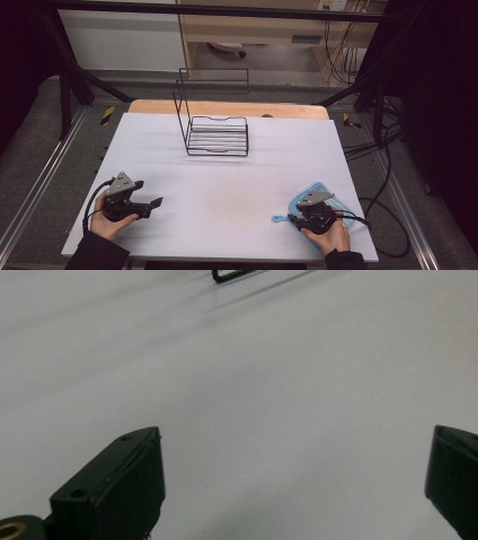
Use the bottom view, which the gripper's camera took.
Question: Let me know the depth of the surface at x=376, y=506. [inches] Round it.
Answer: 6

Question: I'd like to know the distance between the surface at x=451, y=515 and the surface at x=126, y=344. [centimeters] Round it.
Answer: 19

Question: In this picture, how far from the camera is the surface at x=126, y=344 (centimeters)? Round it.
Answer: 21

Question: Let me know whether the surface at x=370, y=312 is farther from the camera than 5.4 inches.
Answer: Yes.

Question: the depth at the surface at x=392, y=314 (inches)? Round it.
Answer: 9

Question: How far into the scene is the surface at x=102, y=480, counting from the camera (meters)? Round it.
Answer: 0.07

